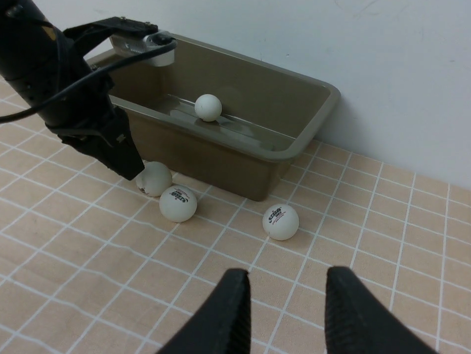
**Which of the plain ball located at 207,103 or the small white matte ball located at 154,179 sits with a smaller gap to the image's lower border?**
The small white matte ball.

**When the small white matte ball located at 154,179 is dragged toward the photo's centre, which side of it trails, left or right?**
Left.

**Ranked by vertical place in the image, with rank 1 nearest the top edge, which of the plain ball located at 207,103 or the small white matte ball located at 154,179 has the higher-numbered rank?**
The small white matte ball.

